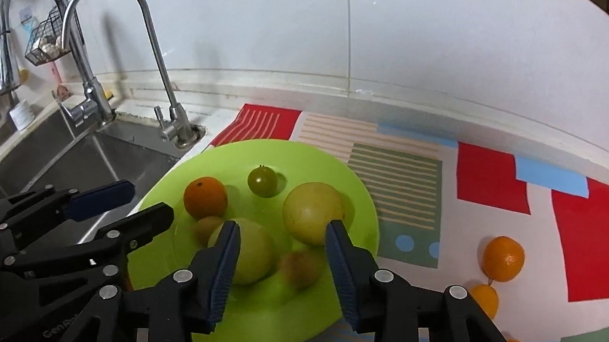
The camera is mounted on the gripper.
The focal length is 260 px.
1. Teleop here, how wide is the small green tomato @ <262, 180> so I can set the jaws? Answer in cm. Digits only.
2.8
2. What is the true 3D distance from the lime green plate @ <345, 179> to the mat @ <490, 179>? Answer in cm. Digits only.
17.2
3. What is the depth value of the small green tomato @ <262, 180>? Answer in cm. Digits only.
23.4
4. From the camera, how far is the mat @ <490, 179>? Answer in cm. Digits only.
21.9
